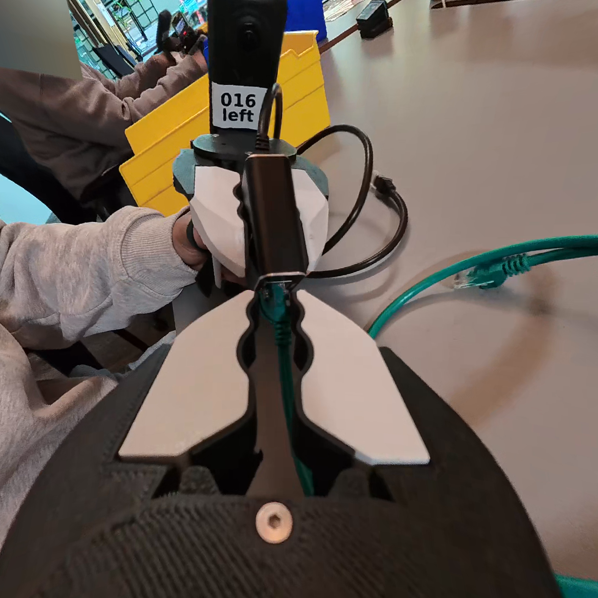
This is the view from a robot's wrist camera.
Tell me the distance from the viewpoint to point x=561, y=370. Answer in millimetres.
160 mm
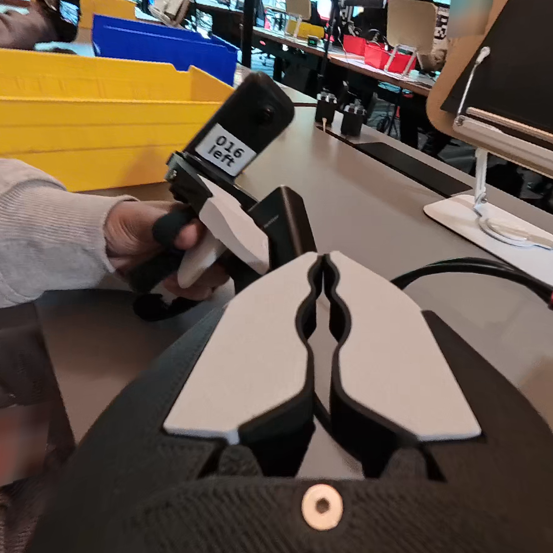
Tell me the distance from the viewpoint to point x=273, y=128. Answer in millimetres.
275 mm
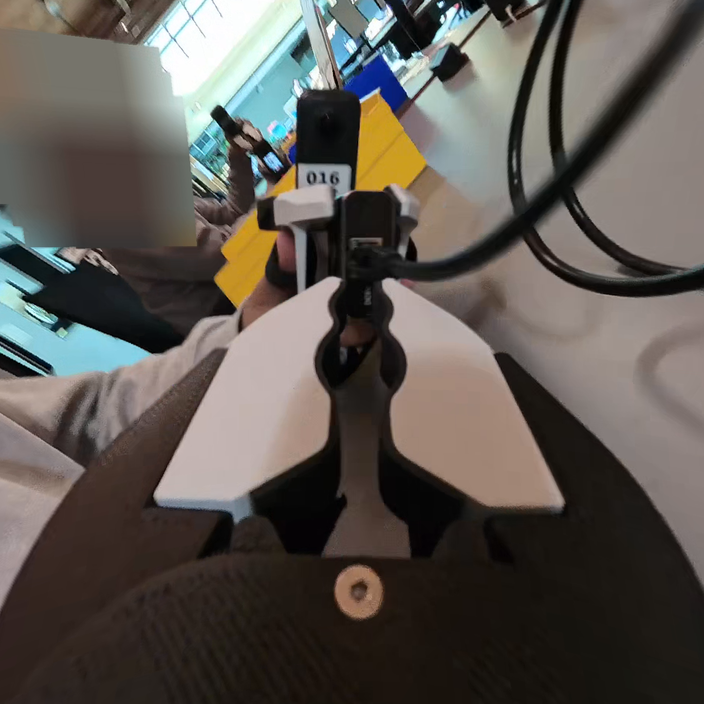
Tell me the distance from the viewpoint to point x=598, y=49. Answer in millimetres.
324 mm
